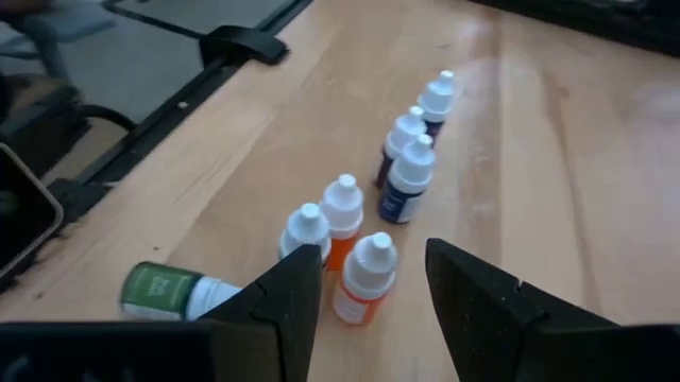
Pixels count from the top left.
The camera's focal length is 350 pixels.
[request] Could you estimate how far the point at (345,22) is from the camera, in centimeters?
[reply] The point at (345,22) sits about 30.5 cm away.
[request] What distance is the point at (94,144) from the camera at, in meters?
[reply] The point at (94,144) sits about 0.164 m away.
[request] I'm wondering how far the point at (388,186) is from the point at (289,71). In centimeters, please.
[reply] It comes to 13.3 cm.
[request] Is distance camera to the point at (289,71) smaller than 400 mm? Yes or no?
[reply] Yes
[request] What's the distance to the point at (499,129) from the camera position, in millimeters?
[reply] The point at (499,129) sits about 233 mm away.
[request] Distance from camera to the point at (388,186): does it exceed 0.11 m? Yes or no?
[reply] Yes
